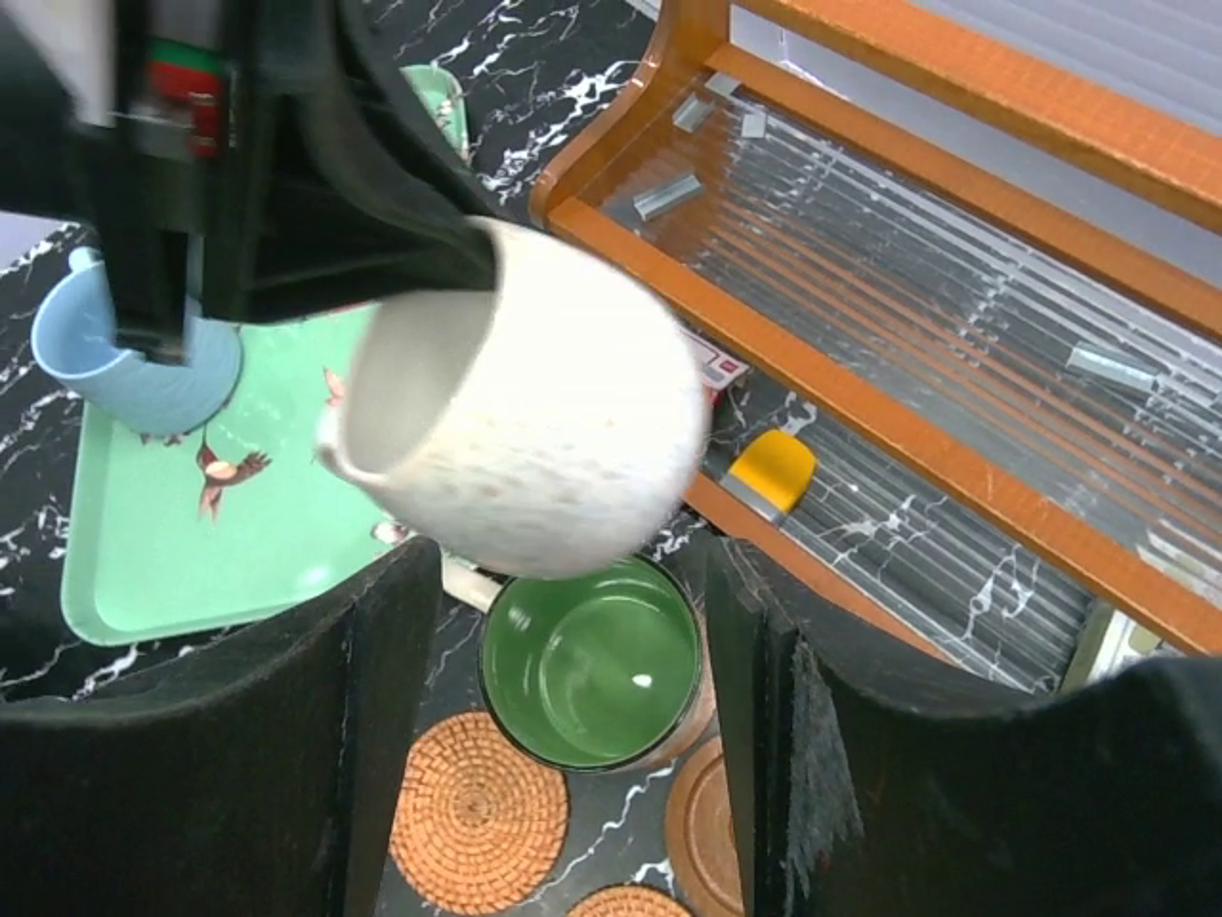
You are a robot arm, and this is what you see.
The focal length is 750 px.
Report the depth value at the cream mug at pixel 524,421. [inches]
6.9

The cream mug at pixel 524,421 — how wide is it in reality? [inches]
4.2

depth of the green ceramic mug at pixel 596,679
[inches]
17.1

